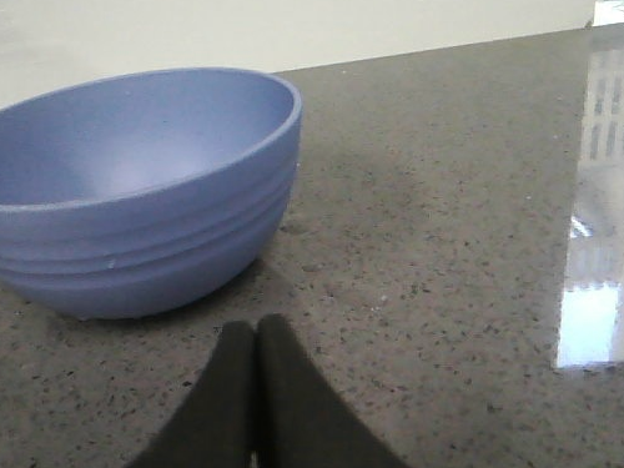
State the gripper-frame displacement from the fingertips to the light blue bowl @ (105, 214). Answer in a sentence. Answer: To touch the light blue bowl, the robot must shift its gripper 4.6cm left, 0.1cm up and 7.5cm forward.
